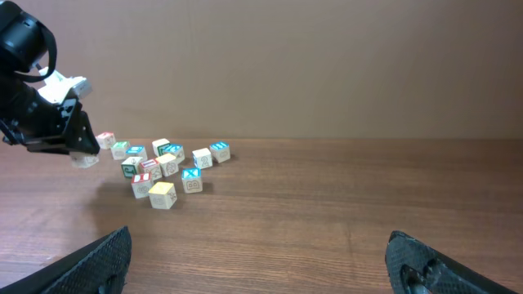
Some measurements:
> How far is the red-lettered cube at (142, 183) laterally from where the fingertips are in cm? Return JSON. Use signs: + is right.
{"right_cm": -19.2}
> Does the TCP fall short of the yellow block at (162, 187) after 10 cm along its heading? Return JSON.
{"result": true}
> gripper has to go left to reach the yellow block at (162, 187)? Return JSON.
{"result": true}
